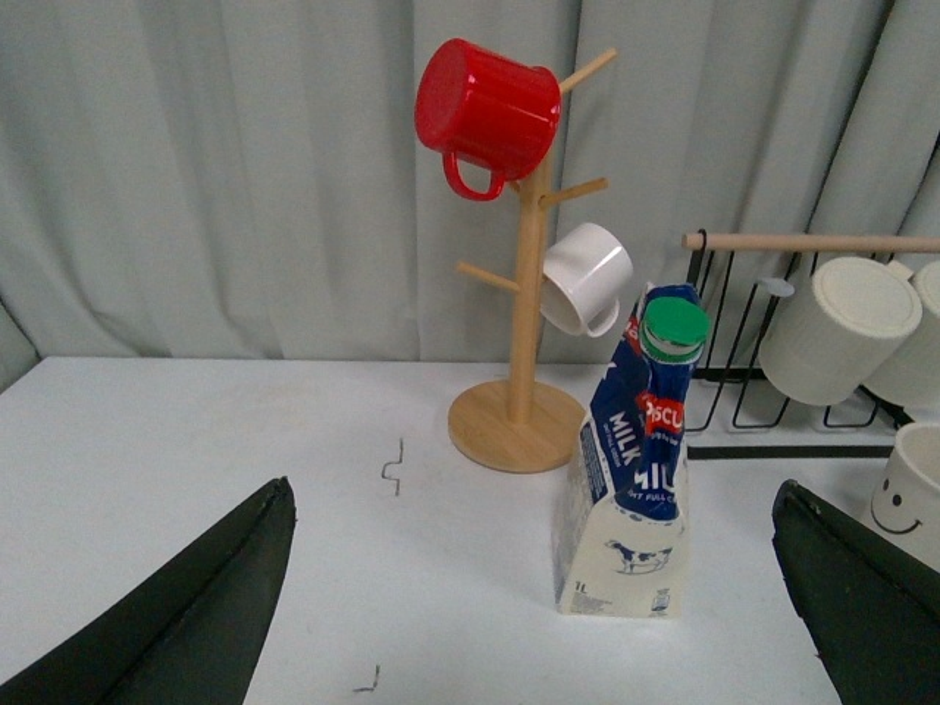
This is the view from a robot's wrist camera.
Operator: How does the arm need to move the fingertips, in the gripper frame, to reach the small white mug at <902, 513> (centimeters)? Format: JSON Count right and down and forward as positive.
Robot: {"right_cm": 27.0, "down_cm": 20.3, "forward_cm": 19.8}
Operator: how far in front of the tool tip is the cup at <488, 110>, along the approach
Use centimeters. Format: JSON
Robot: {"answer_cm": 29.0}
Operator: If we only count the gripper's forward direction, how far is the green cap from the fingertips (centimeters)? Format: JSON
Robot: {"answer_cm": 15.9}
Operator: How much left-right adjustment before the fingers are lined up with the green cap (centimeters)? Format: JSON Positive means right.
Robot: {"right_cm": 8.3}
